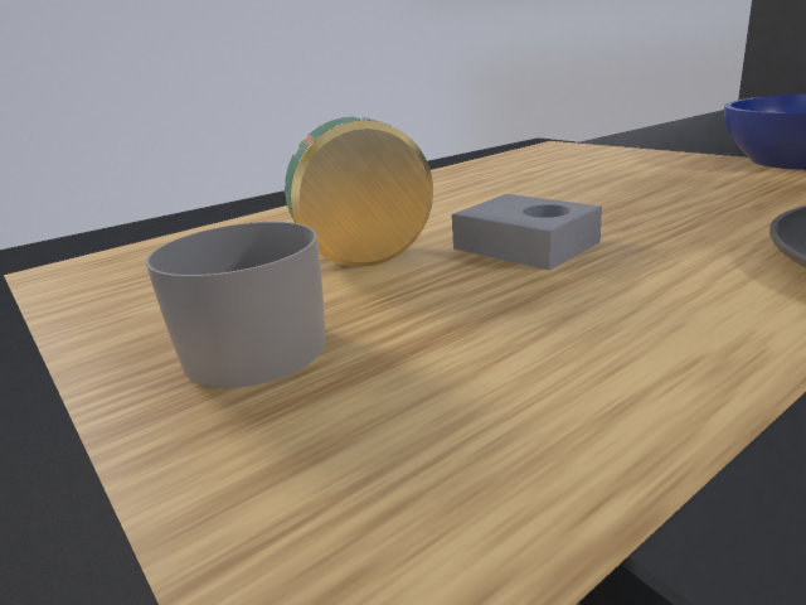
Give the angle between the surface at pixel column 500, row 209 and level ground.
~0 deg

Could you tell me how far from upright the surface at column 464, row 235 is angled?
~0 deg

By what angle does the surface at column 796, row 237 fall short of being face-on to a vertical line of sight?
~19 deg

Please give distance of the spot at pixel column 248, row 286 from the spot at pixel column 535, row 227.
~17.2 cm

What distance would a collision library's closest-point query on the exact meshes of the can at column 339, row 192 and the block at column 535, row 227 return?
~1.5 cm

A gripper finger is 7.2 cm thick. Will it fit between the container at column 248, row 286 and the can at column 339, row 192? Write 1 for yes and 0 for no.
0

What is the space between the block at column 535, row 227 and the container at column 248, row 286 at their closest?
~12.1 cm

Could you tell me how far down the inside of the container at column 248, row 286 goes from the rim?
~4.6 cm

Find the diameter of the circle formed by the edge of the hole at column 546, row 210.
~2.8 cm

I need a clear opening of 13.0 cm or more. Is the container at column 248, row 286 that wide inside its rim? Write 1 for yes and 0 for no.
0

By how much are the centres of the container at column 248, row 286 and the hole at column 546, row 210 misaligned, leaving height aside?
~19.0 cm

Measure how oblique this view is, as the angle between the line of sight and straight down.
~66 deg

